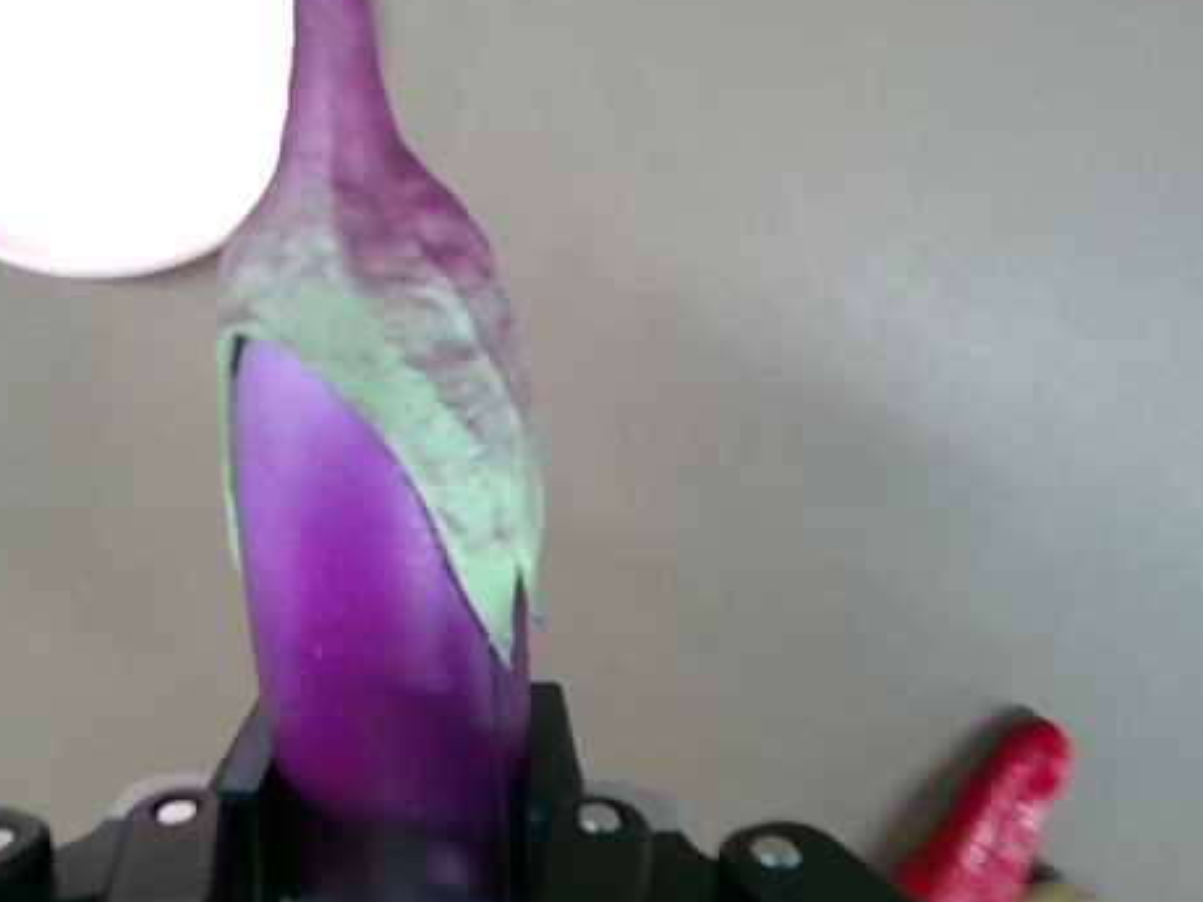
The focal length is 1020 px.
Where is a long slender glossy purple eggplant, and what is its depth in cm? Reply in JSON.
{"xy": [383, 484], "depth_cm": 10.2}
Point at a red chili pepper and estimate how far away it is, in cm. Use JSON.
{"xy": [966, 877], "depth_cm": 43.3}
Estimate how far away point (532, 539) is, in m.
0.109
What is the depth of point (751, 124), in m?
0.395
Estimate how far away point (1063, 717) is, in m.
0.453
